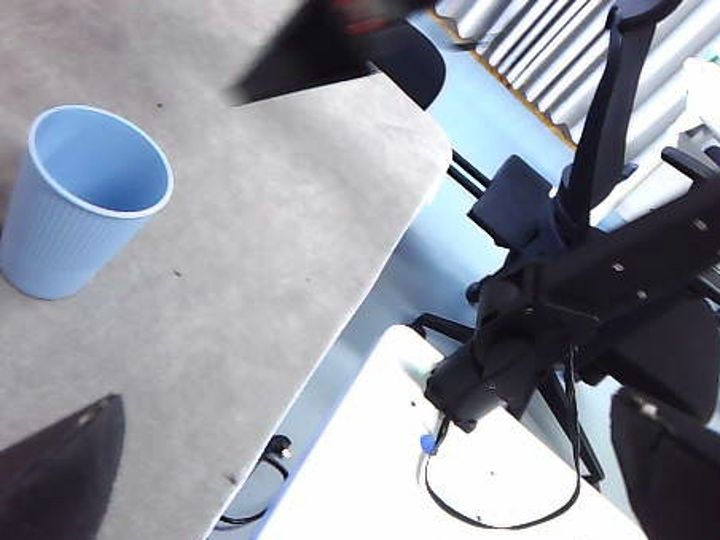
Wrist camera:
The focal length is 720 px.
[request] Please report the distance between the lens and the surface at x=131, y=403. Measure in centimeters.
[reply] I'd estimate 46.4 cm.
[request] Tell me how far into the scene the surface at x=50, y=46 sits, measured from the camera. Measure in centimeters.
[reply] Approximately 61.6 cm.
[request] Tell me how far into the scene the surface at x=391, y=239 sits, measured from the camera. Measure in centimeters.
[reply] Around 73.8 cm.
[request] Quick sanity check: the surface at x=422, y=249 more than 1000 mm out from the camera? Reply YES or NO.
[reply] YES
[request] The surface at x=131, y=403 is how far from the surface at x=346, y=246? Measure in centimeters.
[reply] Just about 28.3 cm.
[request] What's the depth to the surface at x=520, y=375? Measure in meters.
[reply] Roughly 0.584 m from the viewpoint.
